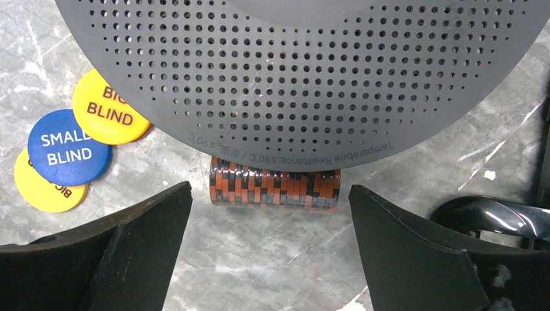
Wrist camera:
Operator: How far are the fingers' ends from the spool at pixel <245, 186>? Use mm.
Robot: 14
